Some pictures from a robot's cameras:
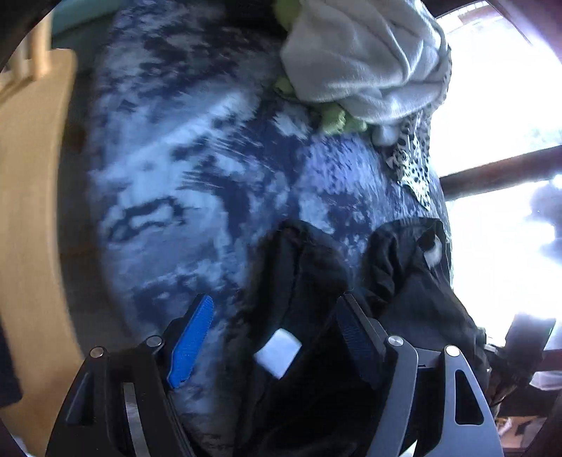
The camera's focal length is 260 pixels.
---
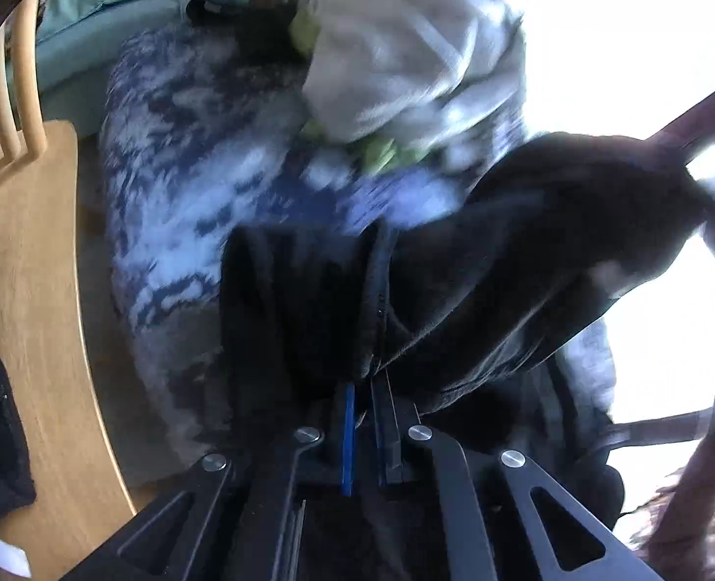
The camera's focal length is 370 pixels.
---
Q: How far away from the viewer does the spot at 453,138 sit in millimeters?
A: 304 millimeters.
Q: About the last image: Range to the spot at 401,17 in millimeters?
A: 210 millimeters, roughly.
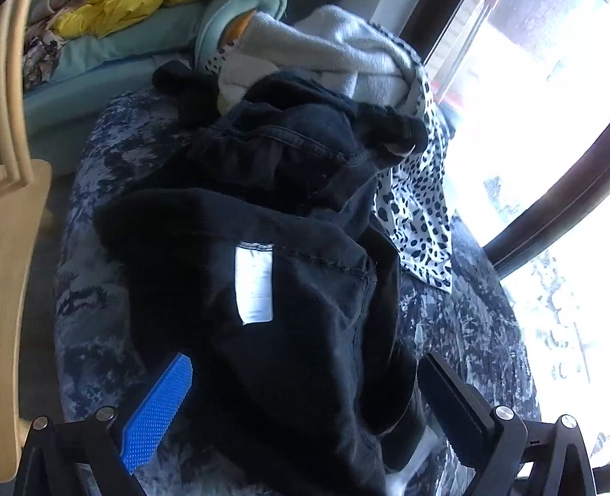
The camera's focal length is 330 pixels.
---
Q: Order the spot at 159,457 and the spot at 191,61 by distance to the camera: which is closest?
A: Should be the spot at 159,457.
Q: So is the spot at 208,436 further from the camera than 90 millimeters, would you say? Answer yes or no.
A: Yes
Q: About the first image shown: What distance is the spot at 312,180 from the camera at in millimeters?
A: Approximately 244 millimeters.
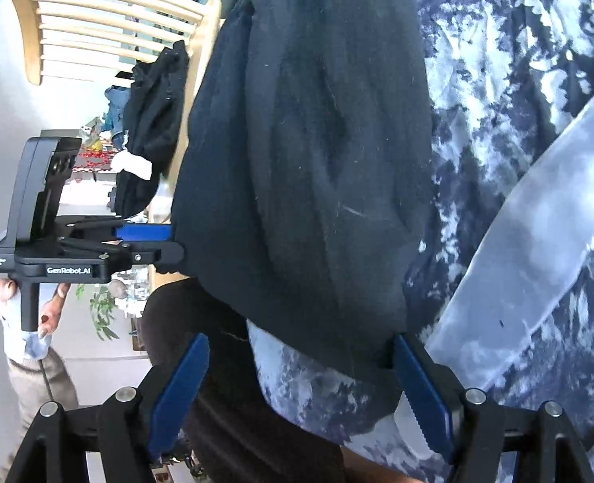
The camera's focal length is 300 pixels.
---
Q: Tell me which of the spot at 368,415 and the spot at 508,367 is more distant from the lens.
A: The spot at 368,415, by depth.
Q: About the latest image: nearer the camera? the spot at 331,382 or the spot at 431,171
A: Should be the spot at 431,171.
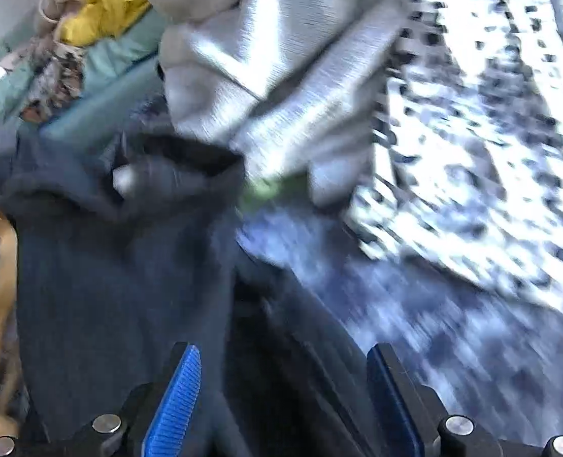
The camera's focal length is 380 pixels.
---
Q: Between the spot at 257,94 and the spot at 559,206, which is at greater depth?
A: It would be the spot at 257,94.
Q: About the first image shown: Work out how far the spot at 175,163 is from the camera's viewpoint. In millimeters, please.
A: 191 millimeters or so.
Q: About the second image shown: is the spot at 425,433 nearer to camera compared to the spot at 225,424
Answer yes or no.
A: Yes
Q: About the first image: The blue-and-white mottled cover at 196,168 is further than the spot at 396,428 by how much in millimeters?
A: Around 160 millimeters deeper.
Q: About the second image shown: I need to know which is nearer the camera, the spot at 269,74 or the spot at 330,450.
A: The spot at 330,450 is closest.
